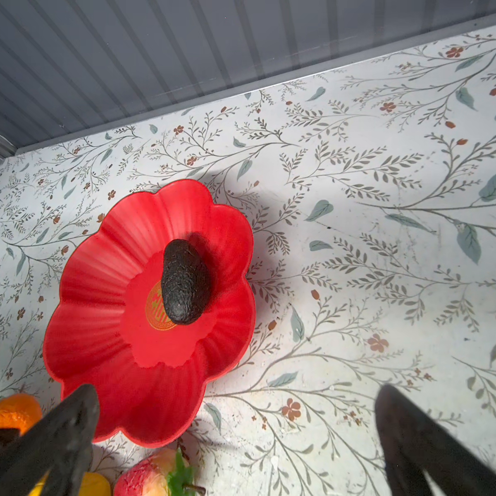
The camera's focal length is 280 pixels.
* **lateral correction for the dark avocado seen at (184, 282):** 1.9 in left
* **tool tip to the dark avocado seen at (184, 282) along axis:** 6.5 in
